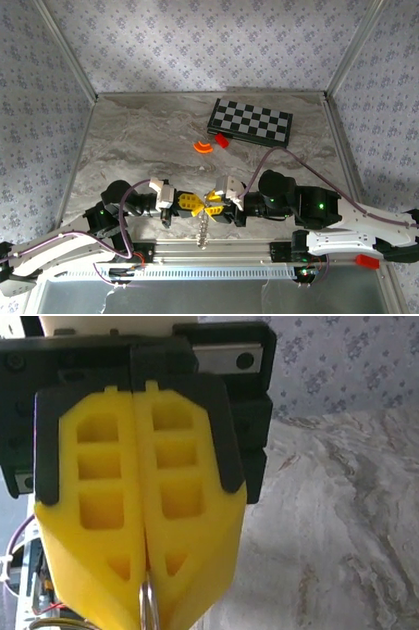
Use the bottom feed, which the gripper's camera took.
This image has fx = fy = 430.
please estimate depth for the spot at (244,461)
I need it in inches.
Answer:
~6.5 in.
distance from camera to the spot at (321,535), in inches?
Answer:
~22.3 in.
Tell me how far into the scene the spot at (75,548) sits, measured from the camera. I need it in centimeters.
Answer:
~9.0 cm.
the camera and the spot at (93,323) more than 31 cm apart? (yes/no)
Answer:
No.
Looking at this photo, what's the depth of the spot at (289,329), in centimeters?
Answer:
~72.2 cm.
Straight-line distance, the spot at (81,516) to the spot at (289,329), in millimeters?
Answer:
~687 mm.
